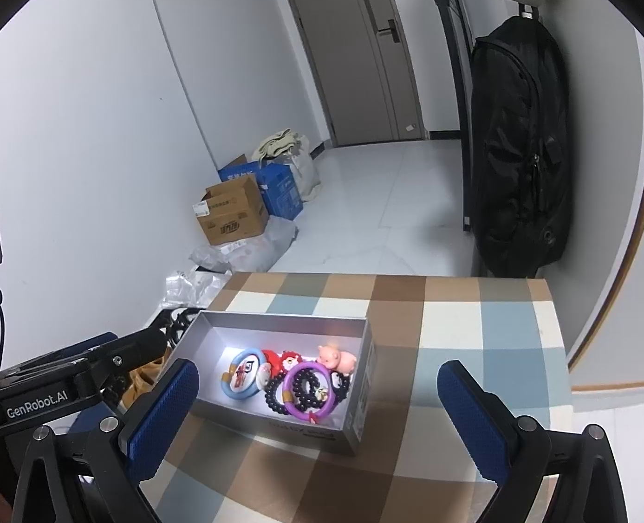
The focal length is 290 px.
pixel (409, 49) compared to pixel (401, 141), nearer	Pixel (409, 49)
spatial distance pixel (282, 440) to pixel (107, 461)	19.0 cm
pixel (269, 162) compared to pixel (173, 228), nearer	Pixel (173, 228)
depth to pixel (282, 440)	20.3 cm
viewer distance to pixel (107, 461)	4.2 cm
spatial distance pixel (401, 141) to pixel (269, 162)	137.2 cm
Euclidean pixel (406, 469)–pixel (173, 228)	120.2 cm
